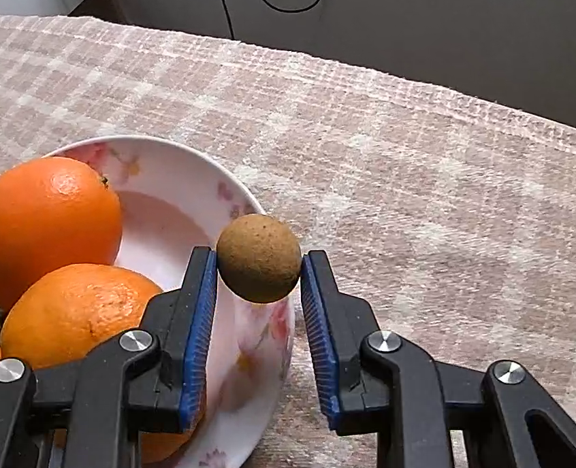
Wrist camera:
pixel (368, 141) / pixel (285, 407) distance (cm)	13.6
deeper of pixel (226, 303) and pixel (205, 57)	pixel (205, 57)
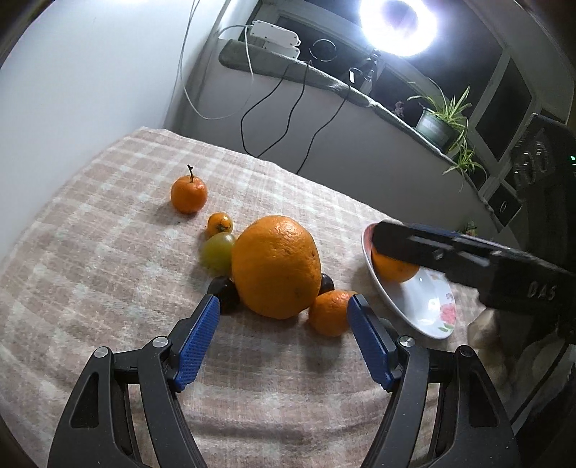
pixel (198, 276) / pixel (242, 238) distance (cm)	5.1
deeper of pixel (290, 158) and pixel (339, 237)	pixel (290, 158)
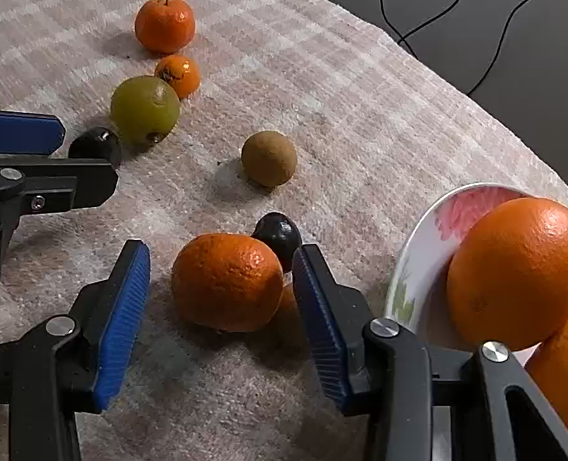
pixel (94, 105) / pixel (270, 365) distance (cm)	15.3
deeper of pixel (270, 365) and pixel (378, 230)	pixel (378, 230)
